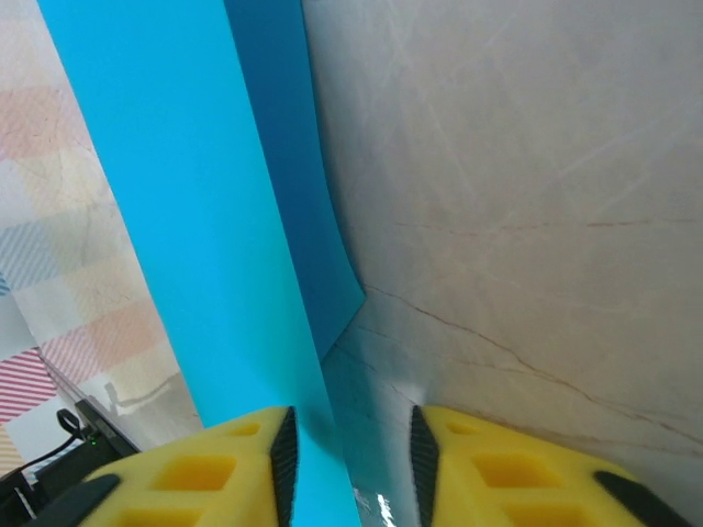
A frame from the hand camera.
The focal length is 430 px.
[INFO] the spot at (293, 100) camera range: 7.8 centimetres
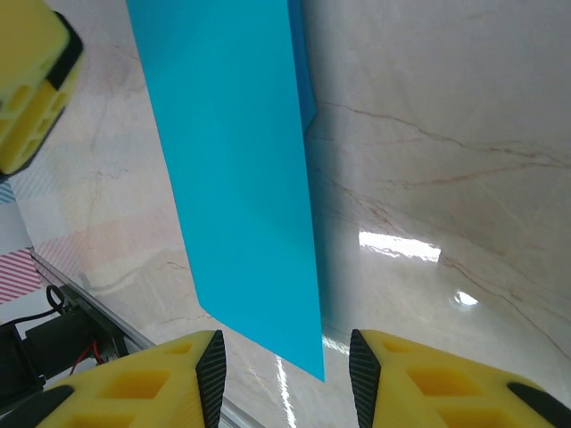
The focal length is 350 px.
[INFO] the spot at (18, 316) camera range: 64.7 centimetres
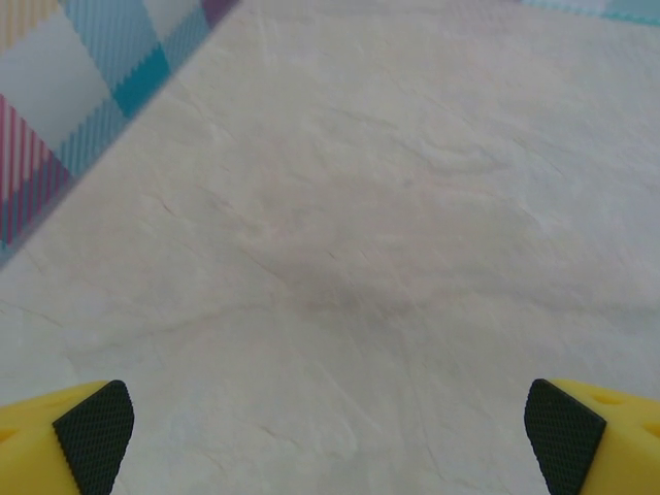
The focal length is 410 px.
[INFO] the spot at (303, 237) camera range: 30.3 centimetres
